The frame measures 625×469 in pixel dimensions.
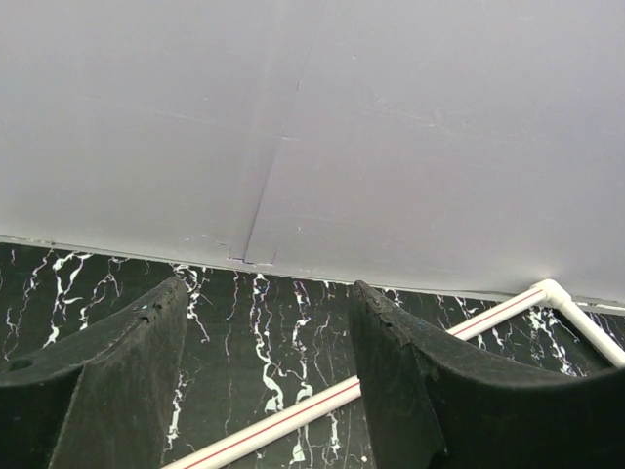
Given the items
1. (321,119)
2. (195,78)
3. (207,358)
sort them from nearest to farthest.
1. (195,78)
2. (321,119)
3. (207,358)

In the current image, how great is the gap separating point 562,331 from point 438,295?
0.714ft

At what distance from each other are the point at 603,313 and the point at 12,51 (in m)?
0.96

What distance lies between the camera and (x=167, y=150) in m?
0.48

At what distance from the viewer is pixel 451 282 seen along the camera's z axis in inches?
28.73

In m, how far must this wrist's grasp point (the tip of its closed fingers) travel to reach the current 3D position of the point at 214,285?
0.47

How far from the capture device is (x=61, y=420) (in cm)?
5.8

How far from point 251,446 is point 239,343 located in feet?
0.44

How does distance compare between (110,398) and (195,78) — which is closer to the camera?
(110,398)

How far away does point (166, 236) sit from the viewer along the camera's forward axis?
23.04 inches

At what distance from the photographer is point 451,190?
0.57 meters

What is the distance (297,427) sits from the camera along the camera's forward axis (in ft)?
1.62

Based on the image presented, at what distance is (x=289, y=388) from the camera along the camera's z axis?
52.7 centimetres

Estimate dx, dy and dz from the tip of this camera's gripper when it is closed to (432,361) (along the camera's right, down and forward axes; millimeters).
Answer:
(38, 4, -70)

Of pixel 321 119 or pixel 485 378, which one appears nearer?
pixel 485 378

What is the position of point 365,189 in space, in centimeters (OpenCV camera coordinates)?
(6.7, -5.9, 55.6)

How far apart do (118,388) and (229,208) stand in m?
0.49

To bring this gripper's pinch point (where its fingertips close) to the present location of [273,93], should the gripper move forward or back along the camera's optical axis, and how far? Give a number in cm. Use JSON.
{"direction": "forward", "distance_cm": 29.6}

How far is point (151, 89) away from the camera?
16.78 inches

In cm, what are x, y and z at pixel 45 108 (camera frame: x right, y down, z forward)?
(-29.0, -13.7, 43.1)

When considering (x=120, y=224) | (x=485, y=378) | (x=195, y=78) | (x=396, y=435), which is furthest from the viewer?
(x=120, y=224)

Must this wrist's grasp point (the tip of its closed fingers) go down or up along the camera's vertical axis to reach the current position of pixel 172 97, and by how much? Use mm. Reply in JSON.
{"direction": "up", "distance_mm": 164}

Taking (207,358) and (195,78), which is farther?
(207,358)

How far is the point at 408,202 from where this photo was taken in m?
0.58

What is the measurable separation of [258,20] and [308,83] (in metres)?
0.08

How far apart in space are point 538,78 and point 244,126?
12.55 inches

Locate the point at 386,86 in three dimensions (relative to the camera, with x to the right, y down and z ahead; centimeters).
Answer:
(7.7, -15.6, 45.4)
